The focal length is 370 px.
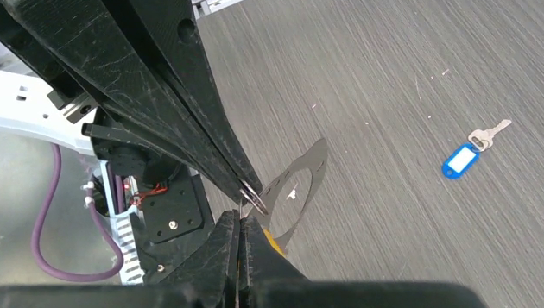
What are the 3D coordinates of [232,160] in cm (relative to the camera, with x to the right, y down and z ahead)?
(-1.7, 0.3, 16.0)

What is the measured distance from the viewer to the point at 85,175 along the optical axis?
0.492m

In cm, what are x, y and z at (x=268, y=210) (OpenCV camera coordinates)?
(-0.4, 6.7, 43.6)

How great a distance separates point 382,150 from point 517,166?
5.59 inches

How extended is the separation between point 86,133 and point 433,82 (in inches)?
15.92

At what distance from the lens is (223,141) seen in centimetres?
15.5

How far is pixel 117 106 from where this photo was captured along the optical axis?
0.158 metres

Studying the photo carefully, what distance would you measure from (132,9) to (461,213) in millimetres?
399

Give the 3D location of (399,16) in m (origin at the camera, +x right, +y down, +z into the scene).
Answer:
(0.171, -0.185, 0.529)

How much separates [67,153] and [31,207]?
0.290 feet

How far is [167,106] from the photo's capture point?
0.456ft

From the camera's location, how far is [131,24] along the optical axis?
0.409ft

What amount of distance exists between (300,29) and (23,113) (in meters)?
0.370

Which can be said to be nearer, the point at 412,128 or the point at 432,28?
the point at 412,128

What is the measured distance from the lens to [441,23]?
515mm

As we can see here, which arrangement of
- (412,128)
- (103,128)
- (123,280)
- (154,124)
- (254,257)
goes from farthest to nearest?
(412,128), (123,280), (103,128), (154,124), (254,257)

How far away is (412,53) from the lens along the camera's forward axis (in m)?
0.503

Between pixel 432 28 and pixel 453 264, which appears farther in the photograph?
pixel 432 28

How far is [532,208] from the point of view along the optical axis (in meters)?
0.405

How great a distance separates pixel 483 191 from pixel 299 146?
210 millimetres

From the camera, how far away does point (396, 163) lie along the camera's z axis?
0.444 meters

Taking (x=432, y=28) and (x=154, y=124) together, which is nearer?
(x=154, y=124)

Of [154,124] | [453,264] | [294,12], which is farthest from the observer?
[294,12]
